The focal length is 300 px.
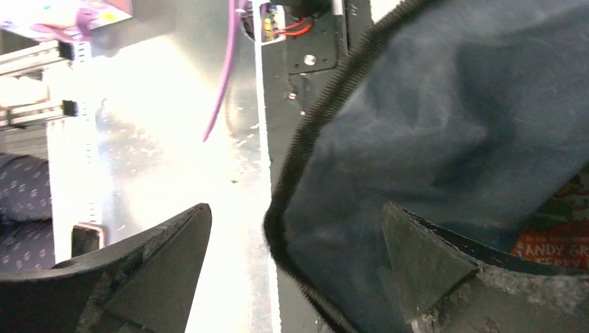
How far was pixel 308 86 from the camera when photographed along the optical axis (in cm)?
41.8

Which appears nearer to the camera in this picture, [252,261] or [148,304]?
[148,304]

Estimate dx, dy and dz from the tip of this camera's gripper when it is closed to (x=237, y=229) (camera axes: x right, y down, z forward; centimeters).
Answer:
(-9.0, 7.4, 31.2)

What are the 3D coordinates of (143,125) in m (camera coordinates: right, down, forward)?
(-0.264, -0.076, 0.513)

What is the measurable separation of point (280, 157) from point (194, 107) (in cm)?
16.8

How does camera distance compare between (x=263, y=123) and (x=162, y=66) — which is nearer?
(x=263, y=123)

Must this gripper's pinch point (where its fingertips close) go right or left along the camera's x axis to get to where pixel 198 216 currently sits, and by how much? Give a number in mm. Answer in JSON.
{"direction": "left", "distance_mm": 41}

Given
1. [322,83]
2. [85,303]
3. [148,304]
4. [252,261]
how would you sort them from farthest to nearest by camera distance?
[252,261] → [322,83] → [148,304] → [85,303]

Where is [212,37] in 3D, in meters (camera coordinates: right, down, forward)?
(-0.132, -0.207, 0.467)

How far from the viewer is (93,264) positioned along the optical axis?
7.1cm

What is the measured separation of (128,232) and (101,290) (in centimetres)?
53.7

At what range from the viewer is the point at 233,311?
0.47 meters

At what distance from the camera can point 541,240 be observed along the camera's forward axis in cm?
26.8

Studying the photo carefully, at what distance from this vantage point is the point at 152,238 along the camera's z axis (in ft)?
0.30

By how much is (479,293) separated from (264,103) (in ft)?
1.32

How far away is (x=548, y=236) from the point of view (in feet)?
0.88

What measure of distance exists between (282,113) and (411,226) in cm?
34.5

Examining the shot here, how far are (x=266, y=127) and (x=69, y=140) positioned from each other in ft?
1.34

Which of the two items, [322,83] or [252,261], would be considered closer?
[322,83]

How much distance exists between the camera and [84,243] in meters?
0.55

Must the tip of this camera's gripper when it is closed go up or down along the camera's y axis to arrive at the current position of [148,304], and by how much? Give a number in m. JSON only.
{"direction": "down", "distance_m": 0.020}

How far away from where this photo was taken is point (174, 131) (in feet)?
1.62

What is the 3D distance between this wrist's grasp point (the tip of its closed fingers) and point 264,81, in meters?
0.33

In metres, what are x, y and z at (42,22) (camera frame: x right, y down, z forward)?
(-0.427, -0.247, 0.497)

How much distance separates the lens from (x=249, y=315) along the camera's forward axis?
1.507 feet

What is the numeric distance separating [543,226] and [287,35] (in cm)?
37.1

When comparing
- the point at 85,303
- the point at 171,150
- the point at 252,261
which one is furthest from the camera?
the point at 171,150
